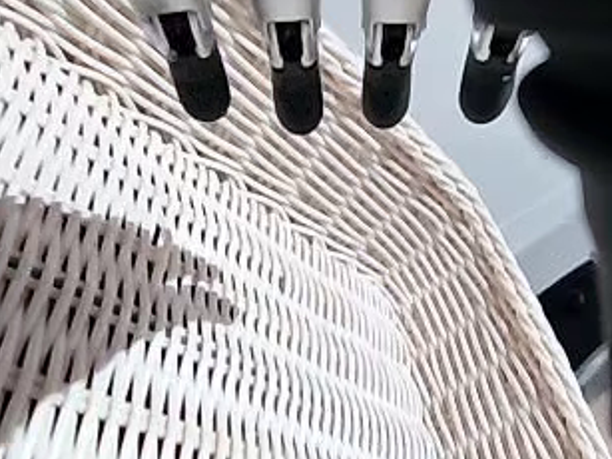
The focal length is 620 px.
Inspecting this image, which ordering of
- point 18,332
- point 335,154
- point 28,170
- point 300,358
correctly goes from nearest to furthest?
point 18,332 → point 28,170 → point 300,358 → point 335,154

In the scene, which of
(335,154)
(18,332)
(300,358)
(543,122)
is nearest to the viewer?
(543,122)

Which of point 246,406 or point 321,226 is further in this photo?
point 321,226

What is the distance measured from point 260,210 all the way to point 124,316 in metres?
0.10

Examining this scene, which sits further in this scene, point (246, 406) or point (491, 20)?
point (246, 406)

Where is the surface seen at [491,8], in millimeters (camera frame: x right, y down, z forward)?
(18, -22, 64)

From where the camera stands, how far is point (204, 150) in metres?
0.24

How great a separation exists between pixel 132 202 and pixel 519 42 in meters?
0.12

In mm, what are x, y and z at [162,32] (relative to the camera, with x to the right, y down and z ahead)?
(-28, -38, 125)

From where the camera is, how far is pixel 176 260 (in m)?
0.19

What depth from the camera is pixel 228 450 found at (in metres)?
0.16

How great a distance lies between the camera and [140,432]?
0.15 meters

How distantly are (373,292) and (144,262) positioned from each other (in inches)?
5.34

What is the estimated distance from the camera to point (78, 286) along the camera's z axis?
0.16 m

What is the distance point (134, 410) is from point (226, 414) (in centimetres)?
3.2

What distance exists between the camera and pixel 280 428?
0.18m

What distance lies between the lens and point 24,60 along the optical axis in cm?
19.2

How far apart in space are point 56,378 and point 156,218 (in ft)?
0.24

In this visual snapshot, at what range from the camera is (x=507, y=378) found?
0.26 m

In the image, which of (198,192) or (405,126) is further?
(405,126)

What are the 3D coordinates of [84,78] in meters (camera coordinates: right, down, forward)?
(-0.073, -0.049, 0.210)

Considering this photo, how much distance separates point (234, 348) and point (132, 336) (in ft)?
0.13

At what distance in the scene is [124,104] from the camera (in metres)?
0.22
